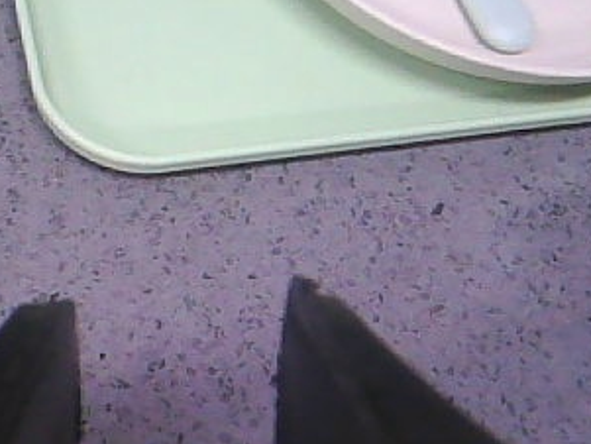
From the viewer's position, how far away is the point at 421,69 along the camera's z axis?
0.343m

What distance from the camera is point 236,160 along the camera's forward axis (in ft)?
0.966

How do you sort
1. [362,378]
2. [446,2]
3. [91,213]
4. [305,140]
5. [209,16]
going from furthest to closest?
[446,2], [209,16], [305,140], [91,213], [362,378]

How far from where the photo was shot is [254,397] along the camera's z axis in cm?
27.2

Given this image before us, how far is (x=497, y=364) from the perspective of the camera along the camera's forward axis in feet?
0.982

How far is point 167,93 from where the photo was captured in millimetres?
307

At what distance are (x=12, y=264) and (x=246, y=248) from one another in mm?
70

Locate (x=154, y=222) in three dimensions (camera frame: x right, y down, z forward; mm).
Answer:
(-42, 0, 287)

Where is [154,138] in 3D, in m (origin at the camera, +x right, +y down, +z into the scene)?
(-0.044, -0.026, 0.297)

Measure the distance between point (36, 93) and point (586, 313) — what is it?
0.182 metres

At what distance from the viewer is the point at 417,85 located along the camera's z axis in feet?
1.112

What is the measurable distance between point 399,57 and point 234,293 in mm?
113

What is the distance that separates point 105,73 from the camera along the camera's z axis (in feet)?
0.997

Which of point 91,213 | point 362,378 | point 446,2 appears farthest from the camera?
point 446,2

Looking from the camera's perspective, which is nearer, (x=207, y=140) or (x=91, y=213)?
(x=91, y=213)

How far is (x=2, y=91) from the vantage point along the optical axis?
0.957ft

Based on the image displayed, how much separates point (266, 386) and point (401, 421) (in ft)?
0.622

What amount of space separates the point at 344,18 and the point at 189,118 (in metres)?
0.077

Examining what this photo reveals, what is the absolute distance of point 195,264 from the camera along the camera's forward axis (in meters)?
0.284

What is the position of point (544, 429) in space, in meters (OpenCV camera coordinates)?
(0.070, 0.058, 0.294)

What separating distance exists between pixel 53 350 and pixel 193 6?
24.2cm

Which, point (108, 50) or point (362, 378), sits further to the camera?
point (108, 50)

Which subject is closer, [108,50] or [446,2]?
[108,50]
